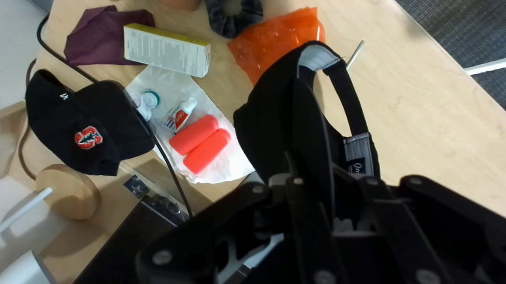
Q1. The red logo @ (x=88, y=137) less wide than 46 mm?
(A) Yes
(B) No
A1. A

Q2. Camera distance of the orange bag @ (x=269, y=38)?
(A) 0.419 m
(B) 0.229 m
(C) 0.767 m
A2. A

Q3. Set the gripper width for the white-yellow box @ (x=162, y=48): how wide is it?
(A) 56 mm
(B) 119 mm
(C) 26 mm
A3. A

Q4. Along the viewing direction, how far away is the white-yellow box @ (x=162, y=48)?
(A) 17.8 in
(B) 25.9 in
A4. A

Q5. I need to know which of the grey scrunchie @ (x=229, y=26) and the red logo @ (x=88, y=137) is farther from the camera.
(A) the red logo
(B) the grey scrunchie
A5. A

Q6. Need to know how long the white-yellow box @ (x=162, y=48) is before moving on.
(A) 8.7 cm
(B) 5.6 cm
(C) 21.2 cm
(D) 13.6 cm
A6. D

